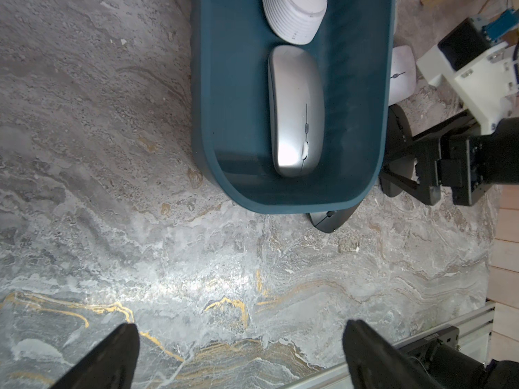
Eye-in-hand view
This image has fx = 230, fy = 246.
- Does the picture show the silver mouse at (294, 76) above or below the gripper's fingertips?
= Above.
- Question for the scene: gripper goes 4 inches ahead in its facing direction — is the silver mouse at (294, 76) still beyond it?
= Yes.
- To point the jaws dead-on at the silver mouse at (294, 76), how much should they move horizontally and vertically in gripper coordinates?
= 1.8 inches right, then 3.4 inches up.
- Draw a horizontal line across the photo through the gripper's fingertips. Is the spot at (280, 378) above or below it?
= Below.
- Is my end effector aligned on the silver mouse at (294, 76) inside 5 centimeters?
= No.
